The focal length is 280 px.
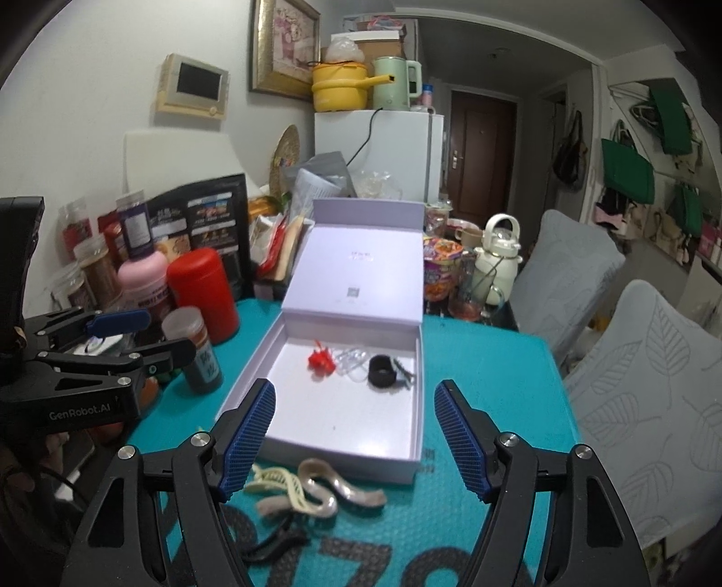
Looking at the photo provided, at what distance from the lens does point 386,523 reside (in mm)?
217

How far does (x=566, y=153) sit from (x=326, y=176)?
1.971 meters

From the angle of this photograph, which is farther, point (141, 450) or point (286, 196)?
point (286, 196)

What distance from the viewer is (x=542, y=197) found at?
7.635ft

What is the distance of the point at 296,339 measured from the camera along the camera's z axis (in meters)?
0.453

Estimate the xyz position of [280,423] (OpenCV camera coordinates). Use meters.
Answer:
(-0.094, 0.145, 0.320)

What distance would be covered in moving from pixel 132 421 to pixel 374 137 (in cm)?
109.6

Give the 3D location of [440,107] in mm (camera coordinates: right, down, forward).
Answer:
(1104, -2596, 2797)

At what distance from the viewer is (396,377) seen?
0.371 meters

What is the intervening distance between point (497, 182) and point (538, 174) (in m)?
0.823

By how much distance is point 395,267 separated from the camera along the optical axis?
1.528ft

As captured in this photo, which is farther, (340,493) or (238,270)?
(238,270)

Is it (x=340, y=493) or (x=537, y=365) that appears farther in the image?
(x=537, y=365)

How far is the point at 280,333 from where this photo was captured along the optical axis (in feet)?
1.383

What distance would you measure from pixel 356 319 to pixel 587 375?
17.80 inches

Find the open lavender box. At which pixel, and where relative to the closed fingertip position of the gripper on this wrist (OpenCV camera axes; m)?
(409, 468), offset (0.052, 0.120, 0.107)

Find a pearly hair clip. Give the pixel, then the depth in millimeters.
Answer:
[343,490], 224 millimeters

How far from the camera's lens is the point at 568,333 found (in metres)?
0.543

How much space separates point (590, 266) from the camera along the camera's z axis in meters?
0.521
